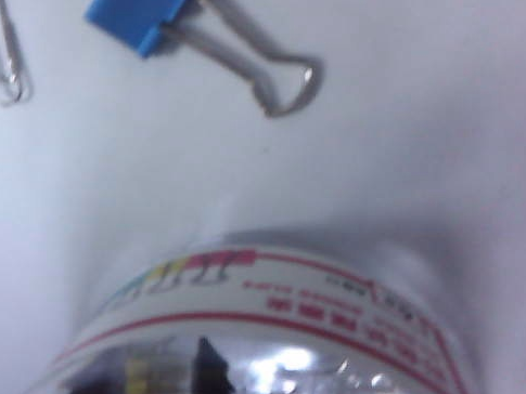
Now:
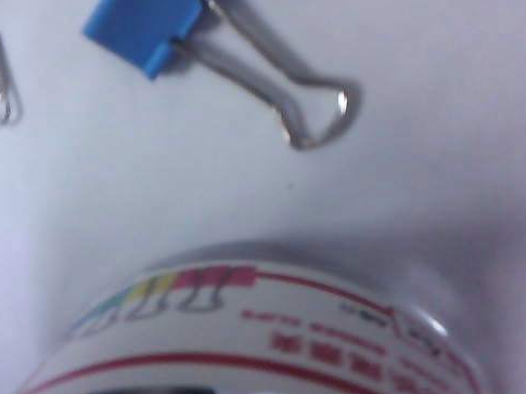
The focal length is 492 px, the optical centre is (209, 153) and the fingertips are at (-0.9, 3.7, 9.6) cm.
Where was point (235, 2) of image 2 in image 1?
out of view
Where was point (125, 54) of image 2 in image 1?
[122, 36]
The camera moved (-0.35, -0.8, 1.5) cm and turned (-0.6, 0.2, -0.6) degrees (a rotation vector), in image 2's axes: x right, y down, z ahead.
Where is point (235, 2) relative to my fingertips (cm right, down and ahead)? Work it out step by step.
Match in image 1: out of view, so can't triangulate
Depth by eye ≈ 9.0 cm
Right of the camera = (x − centre x) × depth / focal length = (235 − 209) × 9.0 / 492 = 0.5 cm
Down from the camera = (y − centre y) × depth / focal length = (2 − 153) × 9.0 / 492 = -2.8 cm
From the fingertips = (right, down, depth) − fingertips = (0.5, -2.8, 9.0) − (-0.9, 3.7, 9.6) = (1.4, -6.5, -0.6) cm
Between the fingers? no
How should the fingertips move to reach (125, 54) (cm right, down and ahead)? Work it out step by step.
Match in image 1: (122, 36)
Lens distortion: small
With the camera's turn undone = (122, 36) rotated by (0.6, -0.2, 0.6) degrees = (121, 30)
Shift in y = 30 − 54 = -24 px
Pixels from centre = 30 − 153 = -123 px
Depth = (focal length × move down − pixels from centre × move ahead) / shift = (492 × (-0.8) − (-123) × 1.5) / (-24) = (-393.6 − (-184.5)) / (-24) = -209.1 / (-24) = 8.7 cm
Right of the camera = (x − centre x) × depth / focal length = (125 − 209) × 8.7 / 492 = -1.5 cm
Down from the camera = (y − centre y) × depth / focal length = (54 − 153) × 8.7 / 492 = -1.8 cm
From the fingertips = (right, down, depth) − fingertips = (-1.5, -1.8, 8.7) − (-0.9, 3.7, 9.6) = (-0.6, -5.5, -0.9) cm
Between the fingers? no
